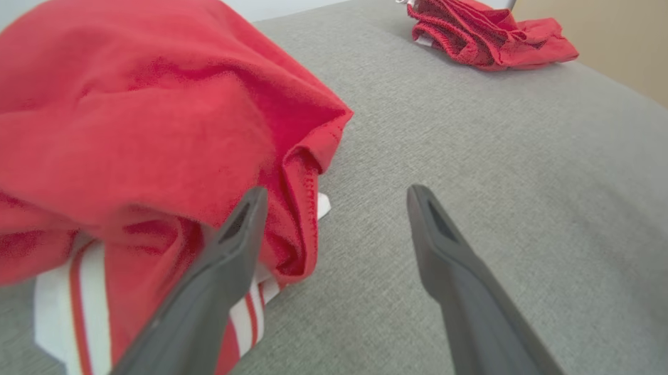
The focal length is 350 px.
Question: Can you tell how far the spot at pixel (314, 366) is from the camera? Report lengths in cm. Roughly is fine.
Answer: Roughly 13 centimeters

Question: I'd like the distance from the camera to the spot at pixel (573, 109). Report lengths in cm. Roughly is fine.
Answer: Roughly 34 centimeters

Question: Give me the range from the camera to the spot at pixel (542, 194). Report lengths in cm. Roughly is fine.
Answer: Roughly 23 centimeters

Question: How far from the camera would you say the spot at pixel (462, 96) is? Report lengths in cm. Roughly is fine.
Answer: Roughly 30 centimeters

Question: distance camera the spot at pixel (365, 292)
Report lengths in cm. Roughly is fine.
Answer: Roughly 16 centimeters

